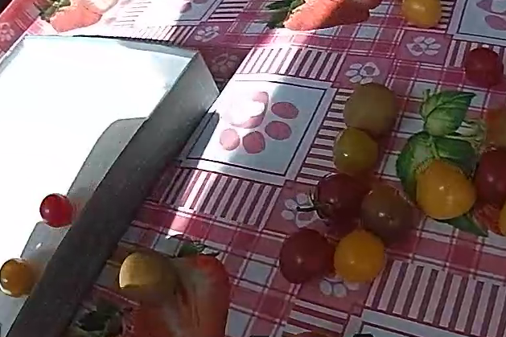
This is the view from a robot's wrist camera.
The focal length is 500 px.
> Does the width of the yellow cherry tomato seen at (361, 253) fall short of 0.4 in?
no
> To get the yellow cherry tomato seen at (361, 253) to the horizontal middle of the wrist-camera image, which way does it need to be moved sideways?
left
